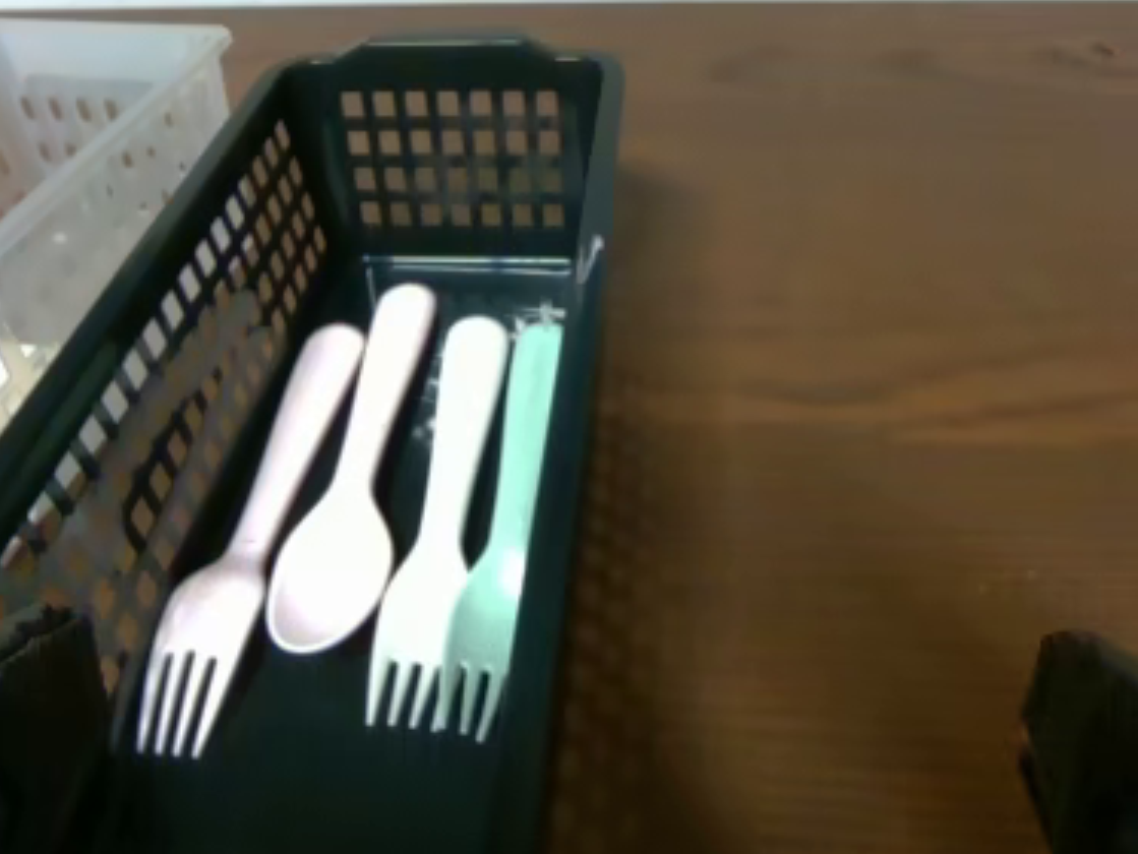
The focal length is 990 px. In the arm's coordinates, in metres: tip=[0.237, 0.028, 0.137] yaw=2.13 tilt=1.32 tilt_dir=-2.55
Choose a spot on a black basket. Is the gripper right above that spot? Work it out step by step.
Black basket: at (404, 166)
Going straight down, the gripper lands: below the image
Offset right in the image ≈ -0.071 m
Offset up in the image ≈ 0.279 m
Image right, in the arm's axes = (cos(yaw), sin(yaw)) = (cos(2.13), sin(2.13)) = (-0.531, 0.848)
Image up, in the arm's axes = (-sin(yaw), cos(yaw)) = (-0.848, -0.531)
Move = offset right * image right + offset up * image up = -0.071 * (-0.531, 0.848) + 0.279 * (-0.848, -0.531) = (-0.199, -0.208) m
Target = tip + move = (0.237, 0.028) + (-0.199, -0.208) = (0.038, -0.180) m
Length of the move = sqrt((-0.199)^2 + (-0.208)^2) = 0.288 m
Lined up (within 0.02 m)? 0.288 >= 0.02, so no
